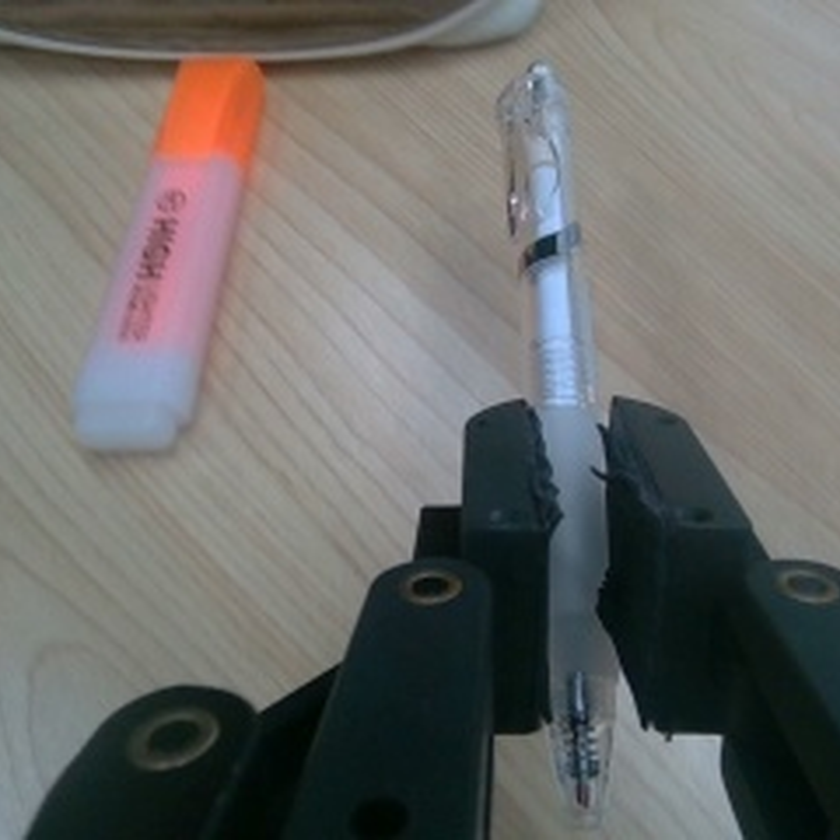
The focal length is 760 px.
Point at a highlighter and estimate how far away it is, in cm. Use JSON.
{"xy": [134, 393], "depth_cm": 16.2}
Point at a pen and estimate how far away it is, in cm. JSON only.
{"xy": [533, 99], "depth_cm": 13.7}
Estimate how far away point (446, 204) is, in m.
0.204
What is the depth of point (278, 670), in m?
0.148
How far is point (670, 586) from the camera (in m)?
0.073
